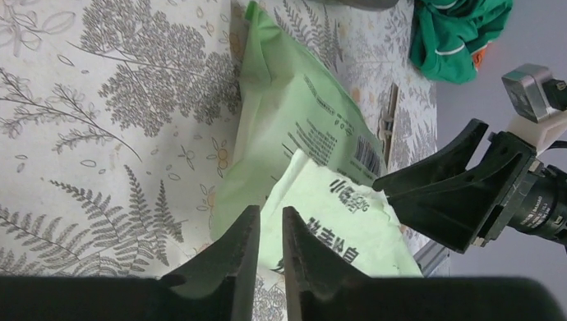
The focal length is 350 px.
### How much distance lies between the spot at pixel (163, 204) and the spot at pixel (177, 103), point to point in inches?
2.8 in

### At what distance from the camera does the spot at pixel (473, 266) appear in inches?
30.9 in

### Less than 20 in between the lens and the spot at pixel (554, 101)?
yes

### i need the depth for the spot at pixel (177, 103)
In inches, please.
9.9 in

### Which of the spot at pixel (119, 303) and the spot at pixel (260, 43) is at the greater distance from the camera?
the spot at pixel (260, 43)

### Please determine how far apart the spot at pixel (119, 303) and the spot at pixel (554, 101) are. In inches, please.
13.3 in

### What's the straight distance from the spot at pixel (260, 43) over to the spot at pixel (153, 262) in inches?
7.1 in

### Camera distance of the spot at pixel (153, 262) in inches?
9.4 in

